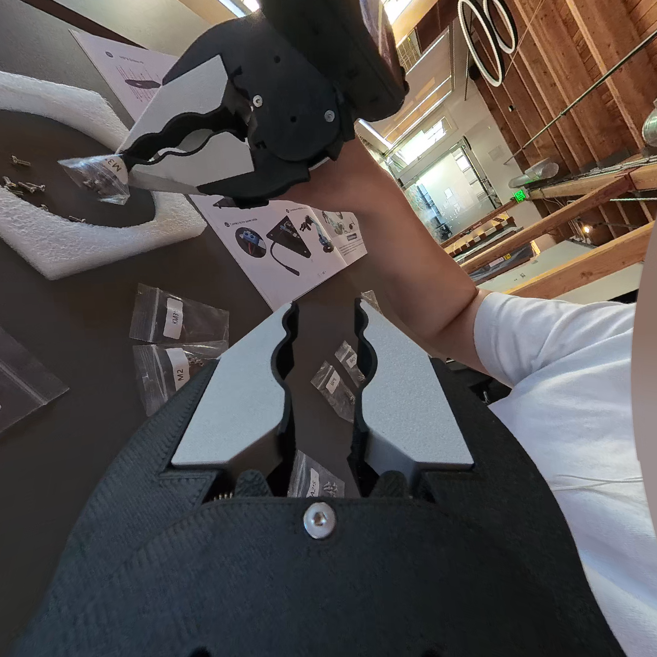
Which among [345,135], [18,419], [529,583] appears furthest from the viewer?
[345,135]

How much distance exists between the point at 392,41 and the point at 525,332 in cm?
29.2

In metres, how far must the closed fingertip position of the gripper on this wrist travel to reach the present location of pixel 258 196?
0.09

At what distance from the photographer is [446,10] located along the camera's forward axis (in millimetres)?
4658

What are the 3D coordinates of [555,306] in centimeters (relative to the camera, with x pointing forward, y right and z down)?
(30.7, 25.3, -2.5)

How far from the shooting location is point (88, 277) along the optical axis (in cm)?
15.7

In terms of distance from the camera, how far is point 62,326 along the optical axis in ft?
0.45

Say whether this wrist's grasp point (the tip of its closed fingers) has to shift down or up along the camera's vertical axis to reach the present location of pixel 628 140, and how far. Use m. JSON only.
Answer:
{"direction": "up", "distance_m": 2.690}

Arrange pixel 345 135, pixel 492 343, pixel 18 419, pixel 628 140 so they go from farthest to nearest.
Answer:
pixel 628 140 → pixel 492 343 → pixel 345 135 → pixel 18 419

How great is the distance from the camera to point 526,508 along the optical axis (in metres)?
0.06

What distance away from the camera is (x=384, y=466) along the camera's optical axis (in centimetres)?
7.0

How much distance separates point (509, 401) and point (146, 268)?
1.207 feet

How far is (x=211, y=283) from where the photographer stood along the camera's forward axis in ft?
0.73

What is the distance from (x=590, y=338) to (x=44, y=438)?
0.41 metres

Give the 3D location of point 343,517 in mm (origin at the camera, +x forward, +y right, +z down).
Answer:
(51, 3, 35)

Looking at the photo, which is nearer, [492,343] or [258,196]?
[258,196]

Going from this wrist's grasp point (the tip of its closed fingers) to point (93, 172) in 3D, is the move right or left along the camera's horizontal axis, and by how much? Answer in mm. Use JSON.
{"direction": "left", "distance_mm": 141}

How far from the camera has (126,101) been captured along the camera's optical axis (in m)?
0.24

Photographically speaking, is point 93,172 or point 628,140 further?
point 628,140

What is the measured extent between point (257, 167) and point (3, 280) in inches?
5.48

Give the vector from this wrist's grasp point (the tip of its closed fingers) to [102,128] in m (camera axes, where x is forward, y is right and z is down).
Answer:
(0.043, -0.160, -0.128)

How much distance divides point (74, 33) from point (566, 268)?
2.74 meters

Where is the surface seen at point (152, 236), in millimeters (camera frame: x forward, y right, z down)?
(188, -120, -63)

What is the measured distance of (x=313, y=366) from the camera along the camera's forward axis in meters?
0.27

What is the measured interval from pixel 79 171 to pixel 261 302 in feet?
0.47

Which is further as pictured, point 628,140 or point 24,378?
point 628,140

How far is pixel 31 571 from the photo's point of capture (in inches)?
3.95
